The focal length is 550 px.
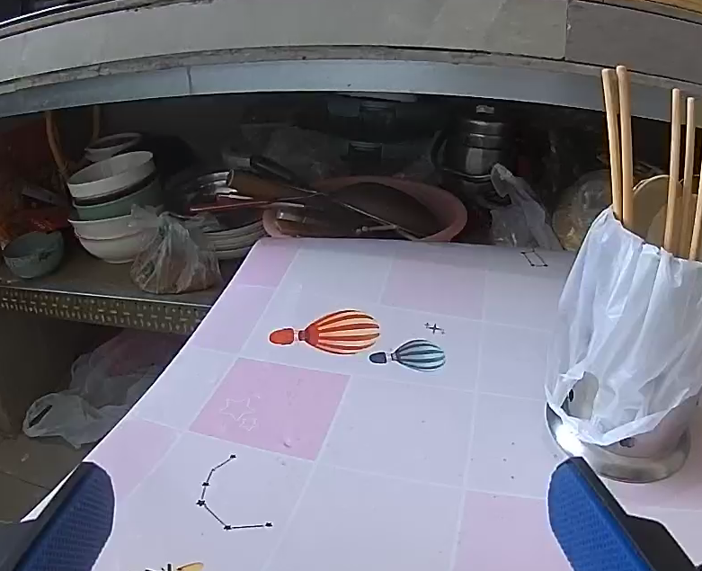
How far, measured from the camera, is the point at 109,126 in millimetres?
1158

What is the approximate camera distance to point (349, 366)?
1.463 ft

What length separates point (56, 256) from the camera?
825 millimetres

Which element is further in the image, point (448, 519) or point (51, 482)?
point (51, 482)

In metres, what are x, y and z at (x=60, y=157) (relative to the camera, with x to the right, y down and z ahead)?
(-0.596, -0.272, 1.009)

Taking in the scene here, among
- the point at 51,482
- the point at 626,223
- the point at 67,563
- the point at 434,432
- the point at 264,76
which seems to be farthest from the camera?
the point at 51,482

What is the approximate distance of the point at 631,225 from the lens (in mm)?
311

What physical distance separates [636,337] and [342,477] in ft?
0.67

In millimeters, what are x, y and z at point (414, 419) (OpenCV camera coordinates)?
(47, 97, 393)

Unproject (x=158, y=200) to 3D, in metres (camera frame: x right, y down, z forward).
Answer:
(-0.299, -0.136, 0.821)

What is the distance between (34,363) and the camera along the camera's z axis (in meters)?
1.02

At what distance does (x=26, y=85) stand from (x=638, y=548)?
2.215 ft

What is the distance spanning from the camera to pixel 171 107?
3.691 ft

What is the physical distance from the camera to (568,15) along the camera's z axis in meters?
0.40

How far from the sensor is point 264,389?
1.382 ft

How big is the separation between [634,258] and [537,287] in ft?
0.86

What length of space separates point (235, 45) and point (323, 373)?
30.7cm

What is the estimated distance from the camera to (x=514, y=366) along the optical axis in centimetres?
44.1

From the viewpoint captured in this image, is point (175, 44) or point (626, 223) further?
point (175, 44)

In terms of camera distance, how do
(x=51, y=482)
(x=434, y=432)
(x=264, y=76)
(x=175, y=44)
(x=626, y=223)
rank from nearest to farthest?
(x=626, y=223), (x=434, y=432), (x=175, y=44), (x=264, y=76), (x=51, y=482)

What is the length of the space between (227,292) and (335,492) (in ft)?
0.87

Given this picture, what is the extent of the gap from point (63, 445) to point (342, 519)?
88.8 centimetres
